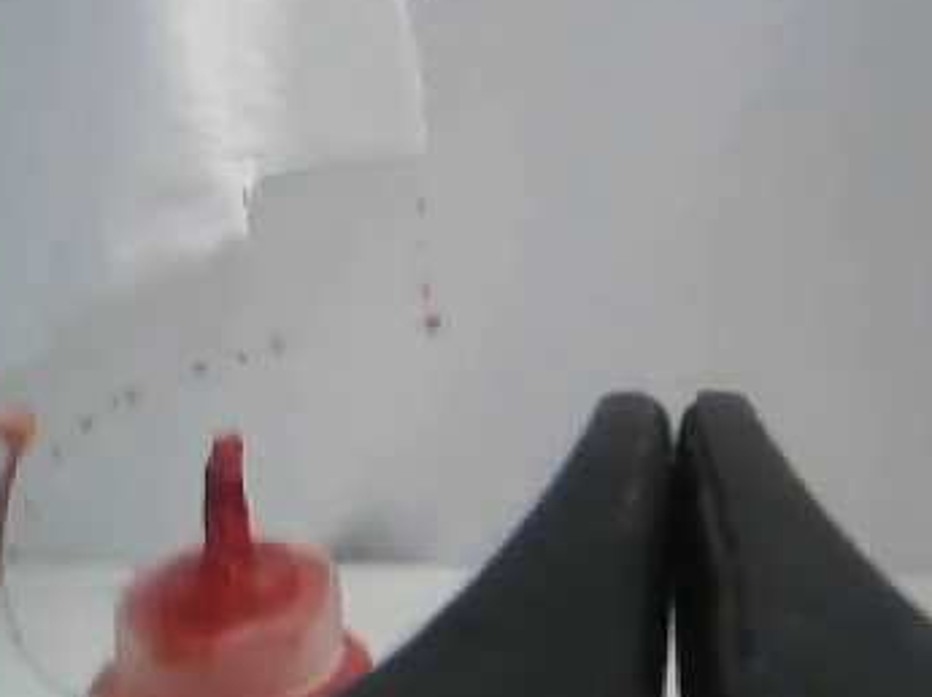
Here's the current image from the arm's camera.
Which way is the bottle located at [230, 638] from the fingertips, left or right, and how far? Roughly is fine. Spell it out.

Left: ten centimetres.

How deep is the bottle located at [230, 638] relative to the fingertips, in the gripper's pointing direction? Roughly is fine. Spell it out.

Sixteen centimetres.

